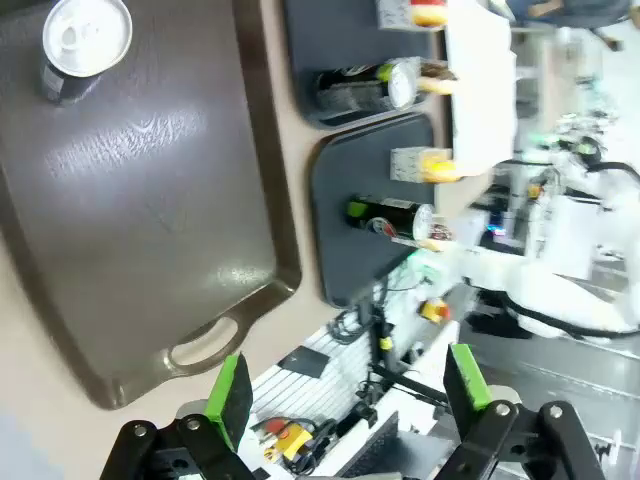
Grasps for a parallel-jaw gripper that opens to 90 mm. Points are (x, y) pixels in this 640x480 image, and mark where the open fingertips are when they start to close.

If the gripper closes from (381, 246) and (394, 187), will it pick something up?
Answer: No

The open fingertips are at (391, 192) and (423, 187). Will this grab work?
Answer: No

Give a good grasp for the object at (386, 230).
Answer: [[398, 248], [410, 193]]

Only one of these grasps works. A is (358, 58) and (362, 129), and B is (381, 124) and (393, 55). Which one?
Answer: B

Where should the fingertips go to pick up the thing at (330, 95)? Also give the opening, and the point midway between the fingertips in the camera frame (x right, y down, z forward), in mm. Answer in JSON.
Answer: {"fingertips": [[378, 52], [382, 118]], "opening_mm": 76, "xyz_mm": [67, -177, 374]}

